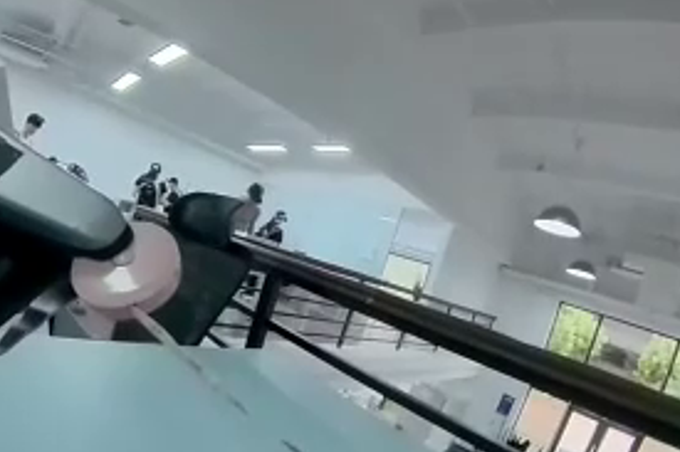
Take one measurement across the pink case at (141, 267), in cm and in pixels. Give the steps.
Physical span ≈ 5.0 cm
Opposite edges: (81, 307), (177, 245)
Span in pixels = √((177 - 81)² + (307 - 245)²) = 114 px
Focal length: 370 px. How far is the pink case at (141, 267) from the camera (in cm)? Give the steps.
Depth = focal length · physical span / span in pixels = 370 · 5.0 / 114 = 16.2 cm
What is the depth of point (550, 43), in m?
2.84
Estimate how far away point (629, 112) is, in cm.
309.5
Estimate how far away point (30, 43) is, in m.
4.32
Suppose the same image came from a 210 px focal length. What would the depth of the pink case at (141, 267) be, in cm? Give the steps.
Depth = focal length · physical span / span in pixels = 210 · 5.0 / 114 = 9.2 cm
